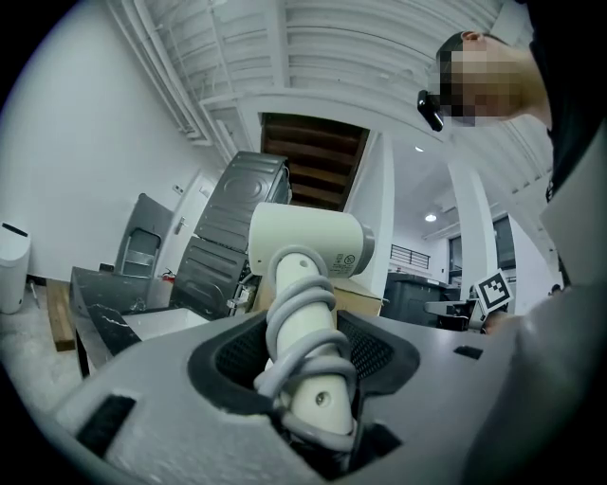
The actual distance between the spot at (244,217) and the spot at (256,202) is close to 0.14 m.
Of the spot at (303,165) and the spot at (349,142), the camera is closer to the spot at (349,142).
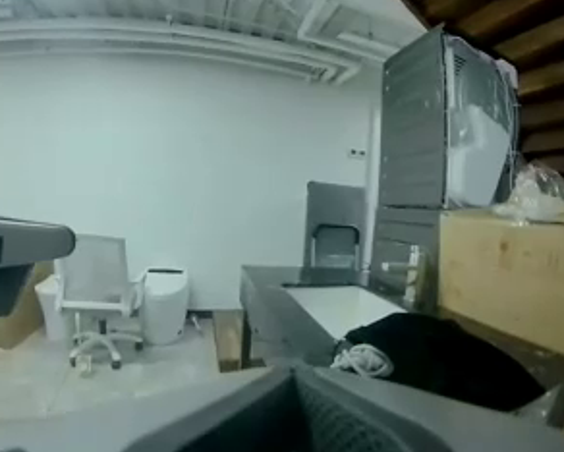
The actual distance between the spot at (344,201) and the spot at (232,215) is close to 1.16 m.
Of the spot at (134,356) and the spot at (344,201), the camera is closer to the spot at (134,356).
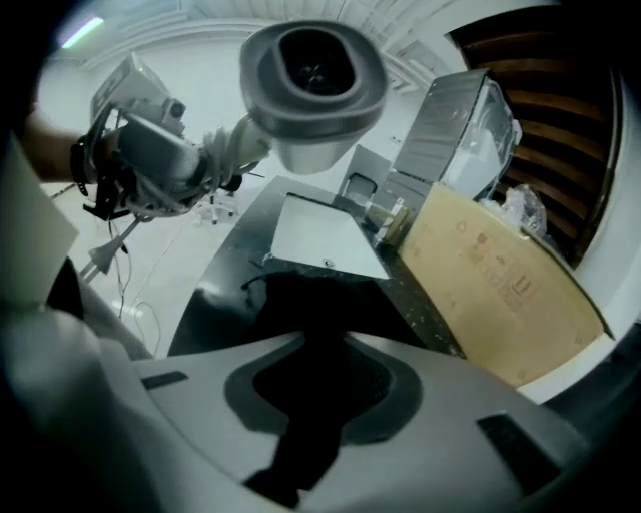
The actual distance between the spot at (195,255) and the spot at (382,244) is close to 1.53 m.
Of the spot at (195,255) and the spot at (307,181), the camera is closer to the spot at (195,255).
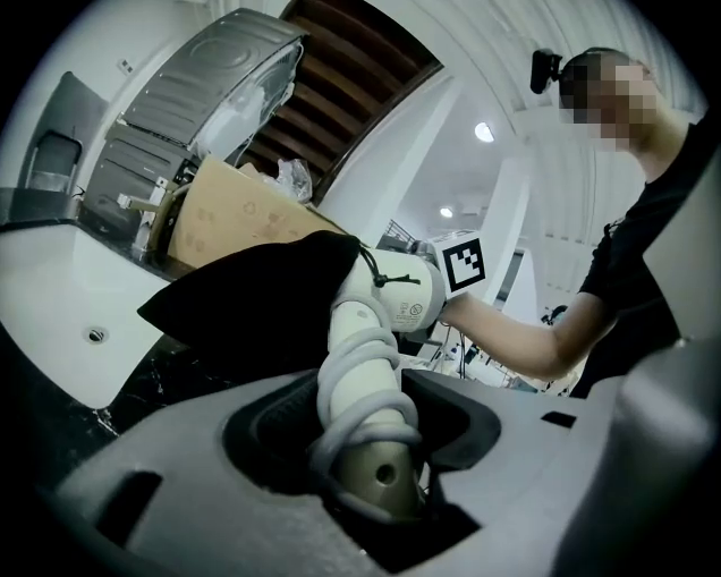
The actual distance between the spot at (362,220) and the spot at (422,375) is close to 0.78 m.
Of the spot at (339,146) and the spot at (362,220), the camera is closer to the spot at (362,220).
